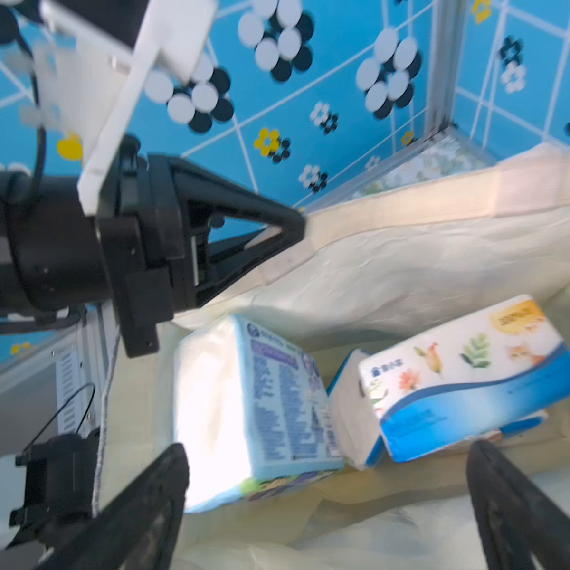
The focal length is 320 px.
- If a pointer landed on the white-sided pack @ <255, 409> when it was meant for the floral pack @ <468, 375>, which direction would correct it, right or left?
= right
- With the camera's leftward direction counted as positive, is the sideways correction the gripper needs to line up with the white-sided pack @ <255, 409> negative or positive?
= positive
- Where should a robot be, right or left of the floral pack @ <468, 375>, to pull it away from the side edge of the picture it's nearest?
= left
